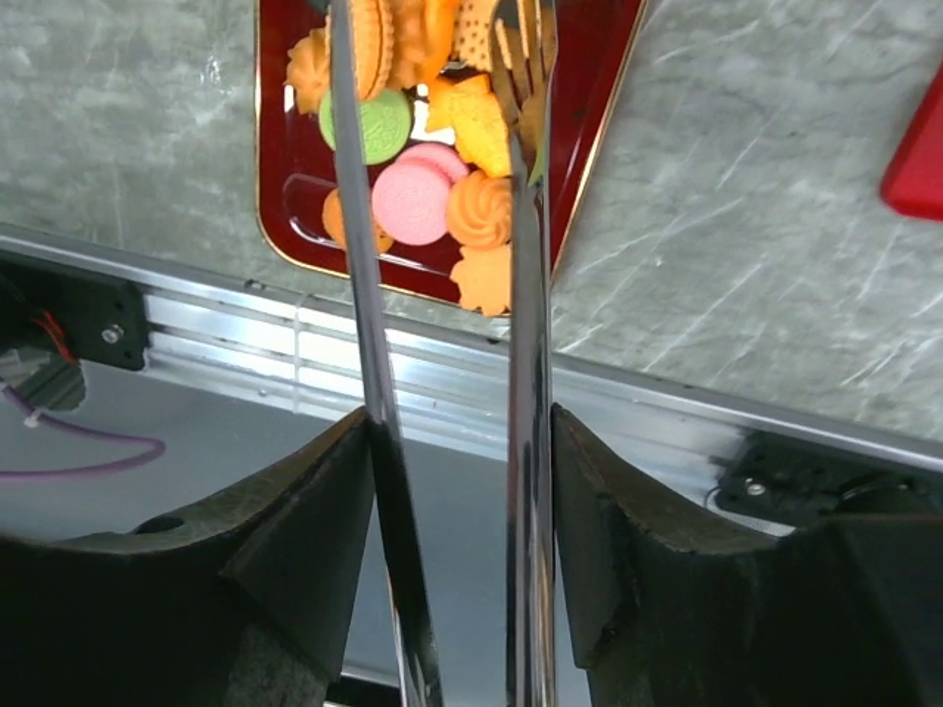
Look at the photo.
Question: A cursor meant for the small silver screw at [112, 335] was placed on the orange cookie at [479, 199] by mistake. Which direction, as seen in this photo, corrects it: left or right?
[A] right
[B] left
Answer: B

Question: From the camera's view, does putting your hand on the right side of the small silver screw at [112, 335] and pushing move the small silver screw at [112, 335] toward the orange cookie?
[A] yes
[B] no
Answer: B

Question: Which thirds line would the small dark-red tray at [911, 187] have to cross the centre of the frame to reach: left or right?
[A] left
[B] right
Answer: A

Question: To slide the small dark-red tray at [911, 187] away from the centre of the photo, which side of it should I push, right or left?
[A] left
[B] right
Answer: A

